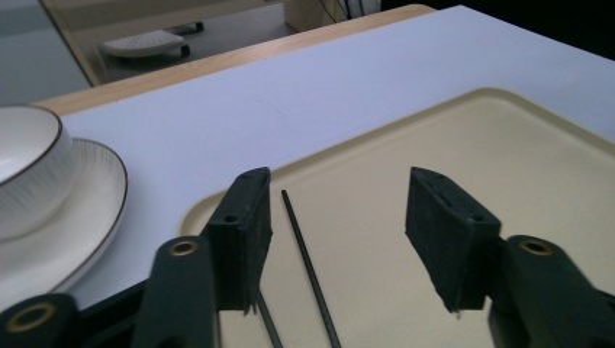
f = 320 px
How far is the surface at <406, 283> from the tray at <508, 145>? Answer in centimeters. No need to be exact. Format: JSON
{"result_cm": 19}
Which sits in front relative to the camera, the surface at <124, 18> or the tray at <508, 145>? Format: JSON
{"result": "tray at <508, 145>"}
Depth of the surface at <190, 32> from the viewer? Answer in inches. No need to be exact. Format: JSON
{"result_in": 75}
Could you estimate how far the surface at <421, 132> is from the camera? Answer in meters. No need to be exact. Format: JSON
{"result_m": 0.32}
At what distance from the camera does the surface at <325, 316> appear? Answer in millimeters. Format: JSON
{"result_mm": 198}
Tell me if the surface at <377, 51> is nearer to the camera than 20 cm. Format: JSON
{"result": false}
